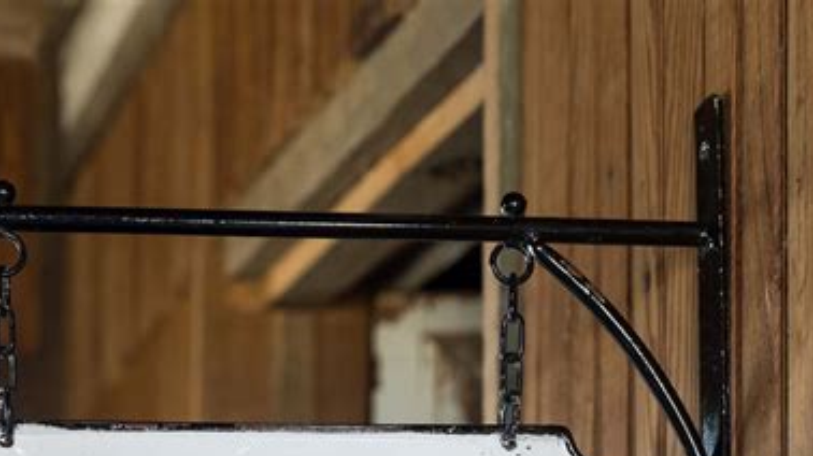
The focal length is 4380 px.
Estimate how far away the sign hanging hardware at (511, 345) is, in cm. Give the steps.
Edges: (511, 246), (511, 447)
True size ≈ 9.5 cm
Size in pixels = 447 − 246 = 201 px
Distance from the camera = focal length × true size / size in pixels = 4380 × 9.5 / 201 = 207.0 cm
